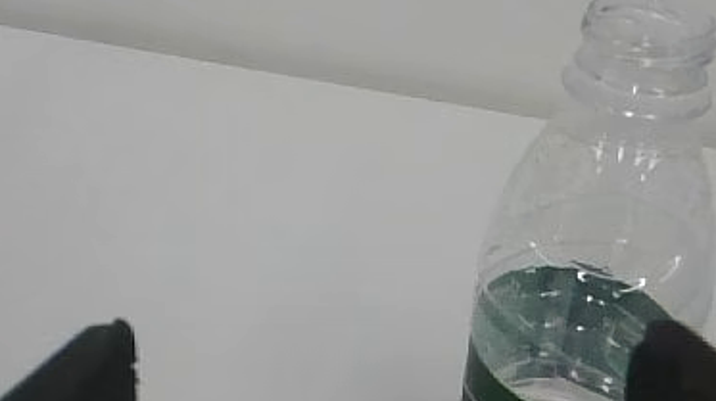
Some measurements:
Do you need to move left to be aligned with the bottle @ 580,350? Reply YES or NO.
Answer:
NO
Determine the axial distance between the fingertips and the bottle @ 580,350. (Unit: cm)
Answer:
~8 cm
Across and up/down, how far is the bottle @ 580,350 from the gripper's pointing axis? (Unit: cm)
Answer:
5 cm right, 6 cm down
